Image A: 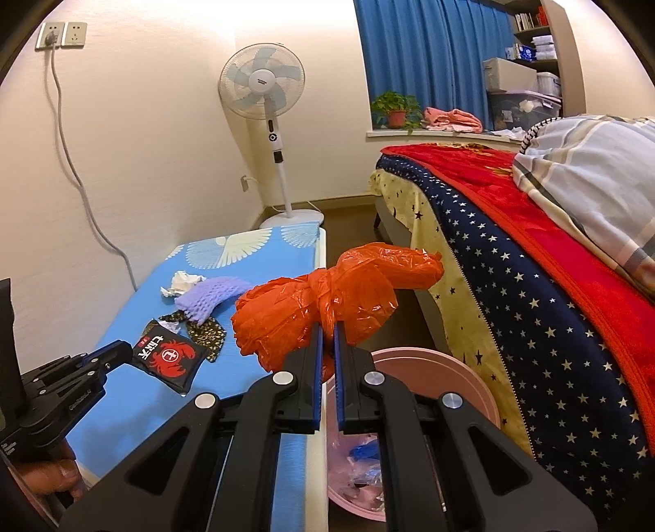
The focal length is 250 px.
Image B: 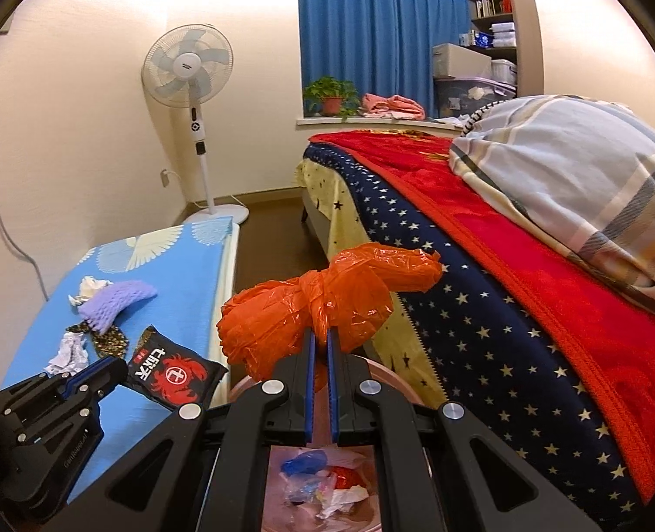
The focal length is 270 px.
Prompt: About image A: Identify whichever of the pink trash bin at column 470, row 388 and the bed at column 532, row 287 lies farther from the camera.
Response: the pink trash bin

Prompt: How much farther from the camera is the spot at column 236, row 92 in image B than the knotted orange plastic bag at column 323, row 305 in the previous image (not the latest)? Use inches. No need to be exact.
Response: 43 inches

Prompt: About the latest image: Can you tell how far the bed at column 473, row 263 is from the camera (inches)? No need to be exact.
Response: 9 inches

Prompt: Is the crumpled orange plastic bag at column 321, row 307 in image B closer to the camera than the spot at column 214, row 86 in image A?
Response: yes

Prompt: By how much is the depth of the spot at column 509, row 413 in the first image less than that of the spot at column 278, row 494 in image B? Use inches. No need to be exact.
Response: 5 inches

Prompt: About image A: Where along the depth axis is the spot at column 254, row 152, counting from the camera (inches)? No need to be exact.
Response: 57 inches

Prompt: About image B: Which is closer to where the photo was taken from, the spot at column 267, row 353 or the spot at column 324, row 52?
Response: the spot at column 267, row 353

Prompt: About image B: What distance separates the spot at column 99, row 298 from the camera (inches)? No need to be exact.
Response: 12 inches

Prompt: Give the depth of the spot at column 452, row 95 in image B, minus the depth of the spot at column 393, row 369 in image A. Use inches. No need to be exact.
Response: 57 inches

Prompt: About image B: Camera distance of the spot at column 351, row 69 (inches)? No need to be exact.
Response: 70 inches

